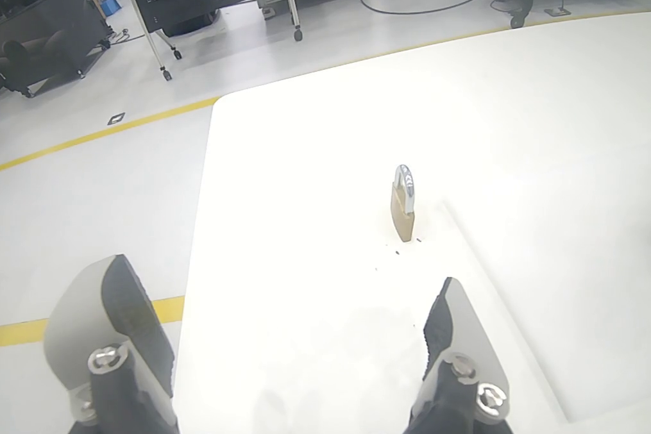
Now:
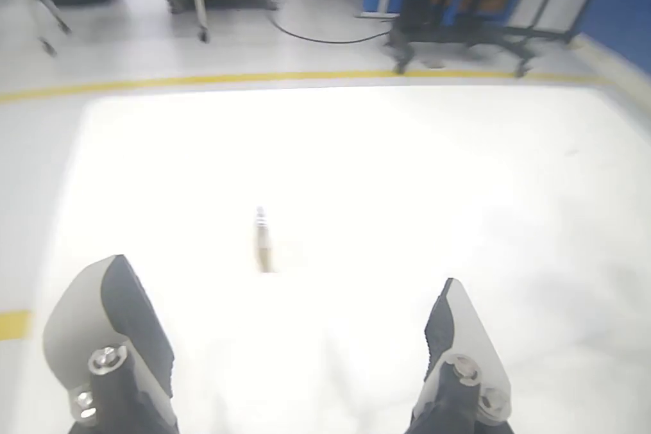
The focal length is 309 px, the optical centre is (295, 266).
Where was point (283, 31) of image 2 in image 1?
[377, 11]
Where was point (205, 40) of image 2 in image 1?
[300, 38]
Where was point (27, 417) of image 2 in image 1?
[181, 382]
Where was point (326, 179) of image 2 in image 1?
[465, 136]
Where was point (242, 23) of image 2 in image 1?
[334, 13]
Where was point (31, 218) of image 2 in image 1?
[165, 222]
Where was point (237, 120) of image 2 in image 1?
[354, 90]
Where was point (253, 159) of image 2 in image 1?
[376, 126]
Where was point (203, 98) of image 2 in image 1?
[316, 76]
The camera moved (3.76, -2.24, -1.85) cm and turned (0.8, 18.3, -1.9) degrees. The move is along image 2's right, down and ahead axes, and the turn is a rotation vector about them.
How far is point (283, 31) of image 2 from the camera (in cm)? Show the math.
Same point in image 1: (377, 11)
Lens distortion: too large to triangulate
Depth ≈ 234.0 cm
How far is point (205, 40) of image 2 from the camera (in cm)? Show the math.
Same point in image 1: (300, 38)
Lens distortion: too large to triangulate
Depth ≈ 213.8 cm
